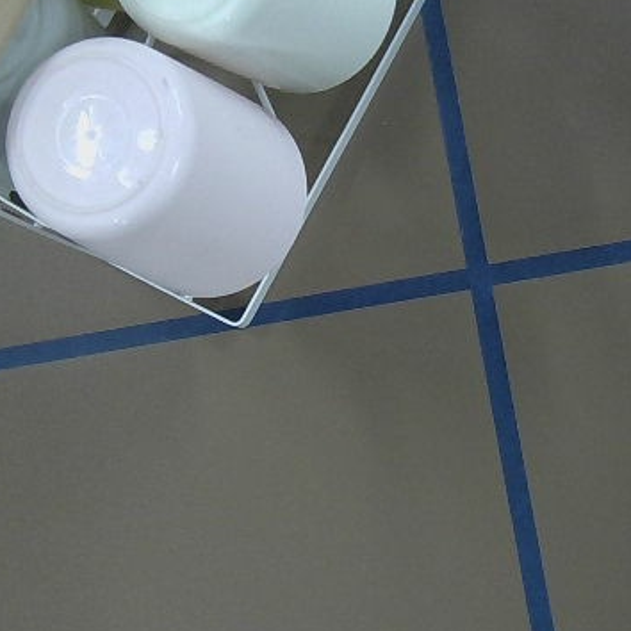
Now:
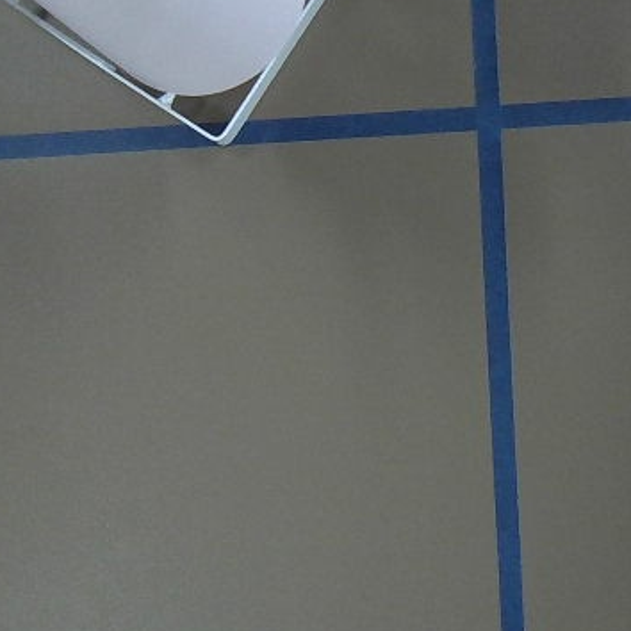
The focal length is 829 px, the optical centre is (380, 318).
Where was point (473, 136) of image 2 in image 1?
[468, 295]
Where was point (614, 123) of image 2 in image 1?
[594, 269]
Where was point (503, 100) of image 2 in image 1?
[491, 260]
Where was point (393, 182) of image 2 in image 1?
[400, 344]
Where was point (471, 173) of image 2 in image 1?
[470, 328]
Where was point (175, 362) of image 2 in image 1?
[213, 535]
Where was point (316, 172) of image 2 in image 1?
[328, 342]
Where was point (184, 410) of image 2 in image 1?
[225, 581]
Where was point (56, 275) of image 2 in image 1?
[96, 464]
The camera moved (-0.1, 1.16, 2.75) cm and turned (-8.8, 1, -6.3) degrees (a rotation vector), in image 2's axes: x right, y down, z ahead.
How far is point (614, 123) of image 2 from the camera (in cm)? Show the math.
In image 1: (594, 269)
Lens distortion: small
Without the rotation = (594, 269) rotated by (8.8, -1, 6.3) degrees = (594, 163)
Disparity in y = 163 - 123 = 40 px
Pixels from centre = 163 - 318 = -155 px
Depth = (focal length * move down - pixels from centre * move ahead) / disparity = (829 * 1.16 - (-155) * 2.75) / 40 = (961.64 - (-426.25)) / 40 = 1387.89 / 40 = 34.7 cm
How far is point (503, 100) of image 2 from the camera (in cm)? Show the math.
In image 1: (491, 260)
Lens distortion: small
Without the rotation = (491, 260) rotated by (8.8, -1, 6.3) degrees = (491, 142)
Disparity in y = 142 - 100 = 42 px
Pixels from centre = 142 - 318 = -176 px
Depth = (focal length * move down - pixels from centre * move ahead) / disparity = (829 * 1.16 - (-176) * 2.75) / 42 = (961.64 - (-484)) / 42 = 1445.64 / 42 = 34.4 cm
